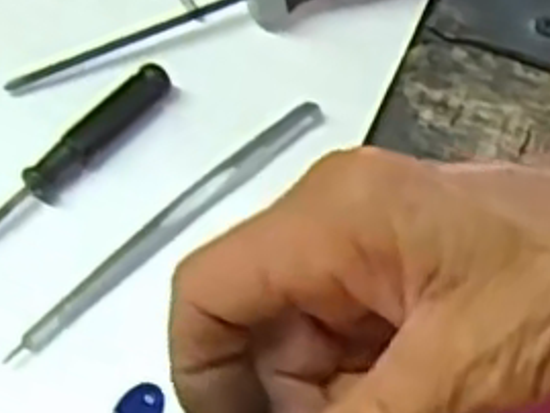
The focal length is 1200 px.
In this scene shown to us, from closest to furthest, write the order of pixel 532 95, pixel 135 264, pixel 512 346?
pixel 512 346 → pixel 135 264 → pixel 532 95

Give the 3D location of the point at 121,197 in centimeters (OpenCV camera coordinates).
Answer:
(-4.1, -0.2, 33.0)

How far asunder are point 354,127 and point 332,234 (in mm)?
110

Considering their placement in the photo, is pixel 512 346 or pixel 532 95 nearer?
pixel 512 346

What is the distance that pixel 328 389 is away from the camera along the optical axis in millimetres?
263

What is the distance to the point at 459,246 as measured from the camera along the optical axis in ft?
0.746

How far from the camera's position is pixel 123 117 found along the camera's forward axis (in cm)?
33.9

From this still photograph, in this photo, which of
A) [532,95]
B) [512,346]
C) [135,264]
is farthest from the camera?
[532,95]

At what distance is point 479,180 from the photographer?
0.234m

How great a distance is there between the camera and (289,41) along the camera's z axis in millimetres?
359

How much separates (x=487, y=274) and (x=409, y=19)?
0.493 ft

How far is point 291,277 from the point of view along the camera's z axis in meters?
0.239

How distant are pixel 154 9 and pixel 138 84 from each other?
0.125 feet

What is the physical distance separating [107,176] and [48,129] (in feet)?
0.068

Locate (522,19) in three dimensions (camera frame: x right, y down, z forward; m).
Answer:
(0.075, -0.057, 0.360)

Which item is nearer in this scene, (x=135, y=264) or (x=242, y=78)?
(x=135, y=264)

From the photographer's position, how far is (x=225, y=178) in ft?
1.064

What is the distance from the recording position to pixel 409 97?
350 mm

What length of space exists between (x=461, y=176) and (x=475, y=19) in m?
0.137

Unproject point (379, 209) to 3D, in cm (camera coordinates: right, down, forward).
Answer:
(2.0, 0.1, 23.1)

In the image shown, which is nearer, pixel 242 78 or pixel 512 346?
pixel 512 346

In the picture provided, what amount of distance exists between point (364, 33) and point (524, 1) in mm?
50

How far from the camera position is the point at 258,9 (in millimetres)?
357
